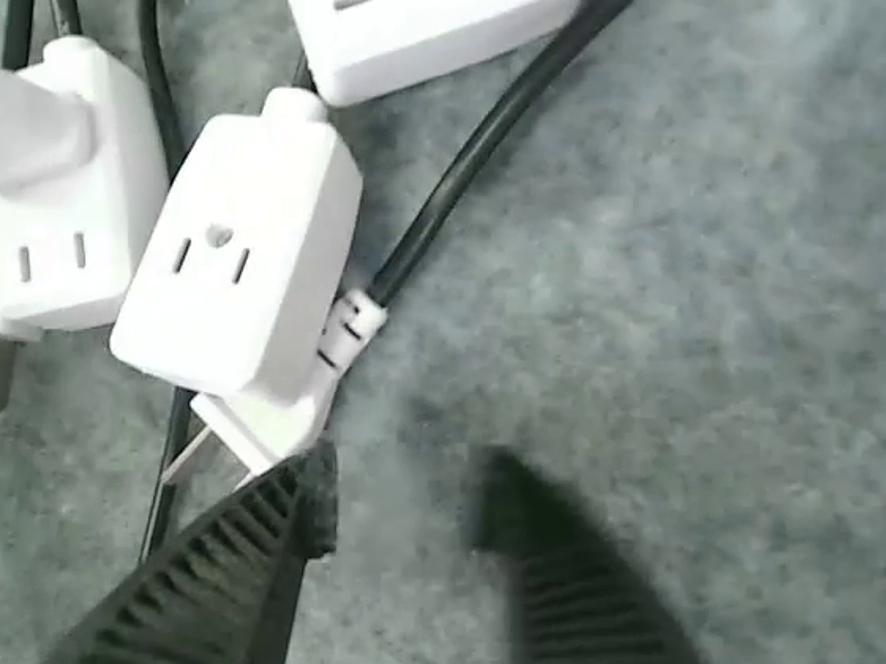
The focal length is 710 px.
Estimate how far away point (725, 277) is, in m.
0.127
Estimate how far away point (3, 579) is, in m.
0.155
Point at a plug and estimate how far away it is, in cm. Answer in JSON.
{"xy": [225, 313], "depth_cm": 11.7}
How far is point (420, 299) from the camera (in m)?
0.139
